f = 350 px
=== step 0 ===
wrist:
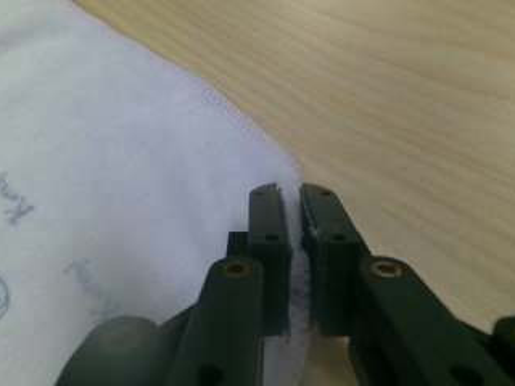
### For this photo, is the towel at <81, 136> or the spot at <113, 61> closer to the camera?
The towel at <81, 136>.

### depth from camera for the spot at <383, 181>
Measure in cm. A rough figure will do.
12 centimetres.

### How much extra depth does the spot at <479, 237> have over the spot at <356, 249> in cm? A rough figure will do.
3 centimetres.

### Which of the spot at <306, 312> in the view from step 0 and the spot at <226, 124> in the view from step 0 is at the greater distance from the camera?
The spot at <226, 124> in the view from step 0.

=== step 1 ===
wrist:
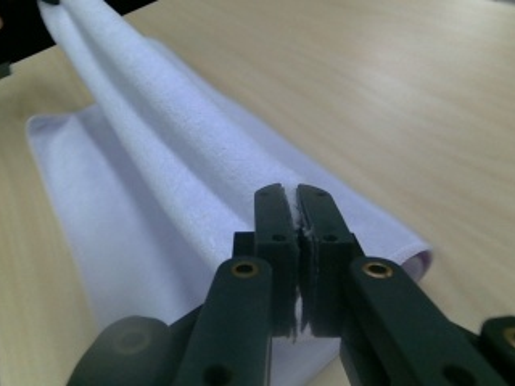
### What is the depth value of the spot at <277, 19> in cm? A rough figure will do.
47 centimetres.

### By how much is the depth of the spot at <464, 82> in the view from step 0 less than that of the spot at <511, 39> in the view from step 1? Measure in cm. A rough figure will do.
23 centimetres.

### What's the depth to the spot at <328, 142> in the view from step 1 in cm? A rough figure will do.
31 centimetres.

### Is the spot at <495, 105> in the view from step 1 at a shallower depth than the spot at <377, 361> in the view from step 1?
No.

